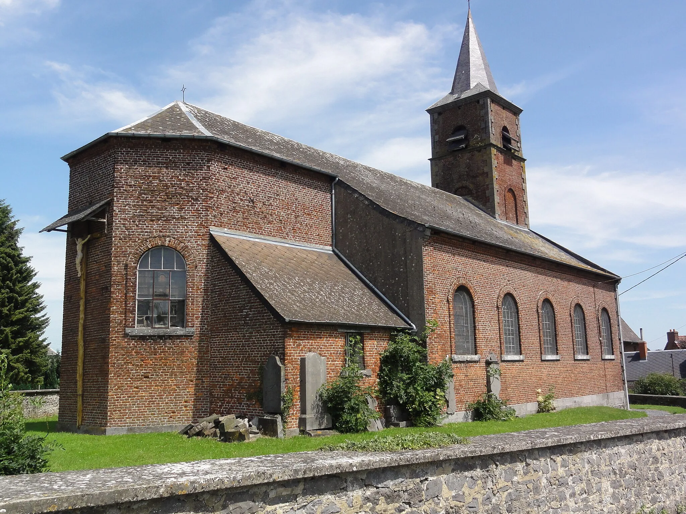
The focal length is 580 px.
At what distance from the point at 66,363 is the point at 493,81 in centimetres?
2405

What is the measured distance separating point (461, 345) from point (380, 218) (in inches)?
187

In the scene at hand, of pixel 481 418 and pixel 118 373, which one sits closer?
pixel 118 373

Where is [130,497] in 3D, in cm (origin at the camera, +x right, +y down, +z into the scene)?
(-148, 167, 401)

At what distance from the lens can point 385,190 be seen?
21.0m

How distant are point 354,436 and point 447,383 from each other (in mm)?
4493

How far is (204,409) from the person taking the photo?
46.2 ft

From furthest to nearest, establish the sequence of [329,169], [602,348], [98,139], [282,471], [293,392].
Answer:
1. [602,348]
2. [329,169]
3. [98,139]
4. [293,392]
5. [282,471]

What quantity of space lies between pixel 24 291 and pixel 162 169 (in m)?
20.0

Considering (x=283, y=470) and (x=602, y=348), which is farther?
(x=602, y=348)

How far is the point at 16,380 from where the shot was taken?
28984 mm

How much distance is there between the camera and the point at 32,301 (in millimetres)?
30500

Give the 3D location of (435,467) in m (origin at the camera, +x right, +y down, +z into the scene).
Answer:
(0.94, 2.14, 5.84)

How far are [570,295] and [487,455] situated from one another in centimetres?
1995

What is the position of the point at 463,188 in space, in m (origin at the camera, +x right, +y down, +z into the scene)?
(5.86, -3.34, 28.16)

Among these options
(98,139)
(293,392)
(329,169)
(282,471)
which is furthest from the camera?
(329,169)

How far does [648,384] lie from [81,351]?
2904 cm

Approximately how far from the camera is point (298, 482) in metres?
4.86

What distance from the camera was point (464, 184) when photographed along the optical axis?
2808 cm

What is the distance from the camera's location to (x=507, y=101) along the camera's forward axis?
28688 millimetres

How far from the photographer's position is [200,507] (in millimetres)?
4363

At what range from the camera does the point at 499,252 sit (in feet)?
67.2

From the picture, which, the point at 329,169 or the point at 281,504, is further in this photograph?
the point at 329,169
